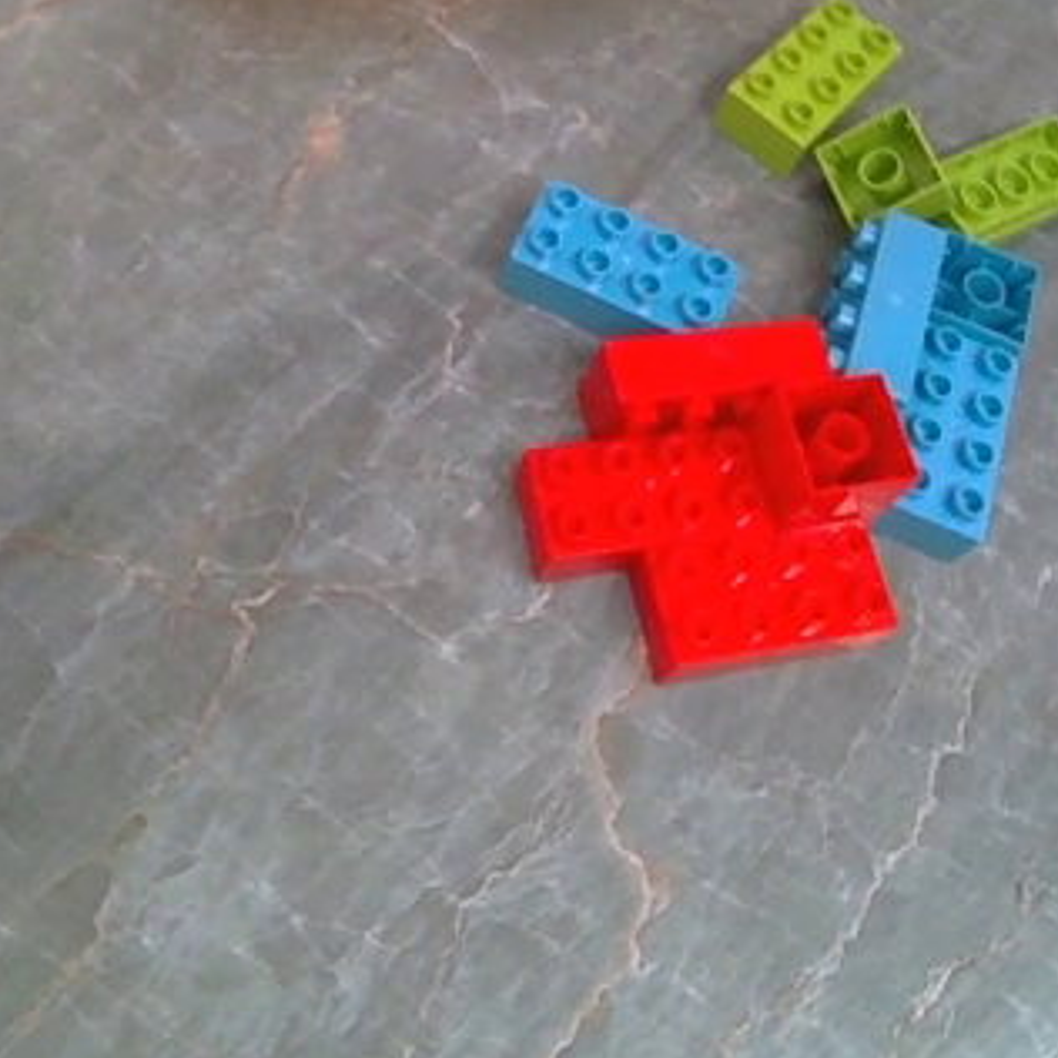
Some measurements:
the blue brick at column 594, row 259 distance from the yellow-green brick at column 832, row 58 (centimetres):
12.3
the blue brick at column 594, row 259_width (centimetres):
3.7
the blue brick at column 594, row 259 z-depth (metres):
0.383
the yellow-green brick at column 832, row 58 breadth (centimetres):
3.2
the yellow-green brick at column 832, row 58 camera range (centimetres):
43.9
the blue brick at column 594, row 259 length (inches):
2.4
